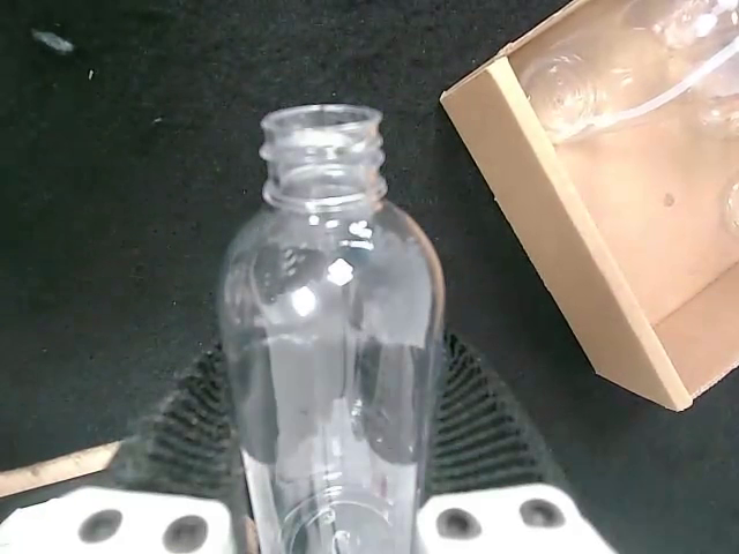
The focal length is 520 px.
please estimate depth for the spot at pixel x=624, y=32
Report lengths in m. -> Approx. 0.238 m.
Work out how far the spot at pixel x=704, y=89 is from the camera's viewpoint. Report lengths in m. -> Approx. 0.249 m.
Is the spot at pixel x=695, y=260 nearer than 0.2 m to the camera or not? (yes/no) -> No.
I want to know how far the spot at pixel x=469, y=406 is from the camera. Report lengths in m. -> Approx. 0.100 m.
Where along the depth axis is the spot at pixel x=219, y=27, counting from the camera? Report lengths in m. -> Approx. 0.205 m.
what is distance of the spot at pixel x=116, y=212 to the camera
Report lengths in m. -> Approx. 0.204 m.
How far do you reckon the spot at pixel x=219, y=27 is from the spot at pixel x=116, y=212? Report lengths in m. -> Approx. 0.083 m.
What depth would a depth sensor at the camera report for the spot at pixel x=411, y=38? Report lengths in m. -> Approx. 0.220 m.
